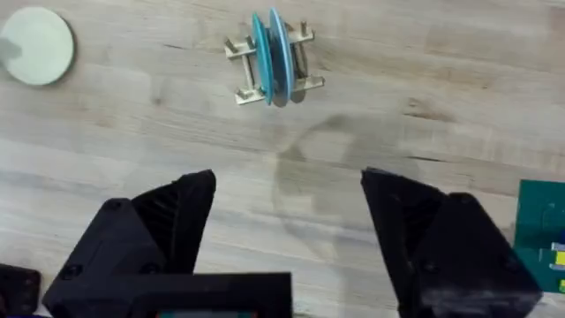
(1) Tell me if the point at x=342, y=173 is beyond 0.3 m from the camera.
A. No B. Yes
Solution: B
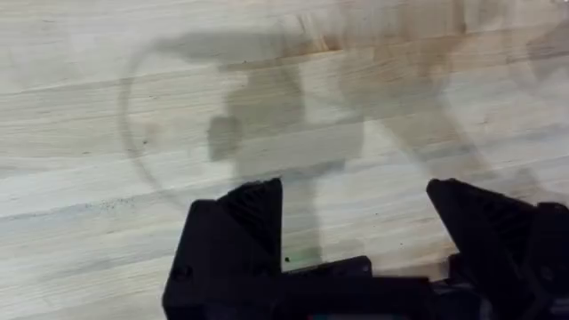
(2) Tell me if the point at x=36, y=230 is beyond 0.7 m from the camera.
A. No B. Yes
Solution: A
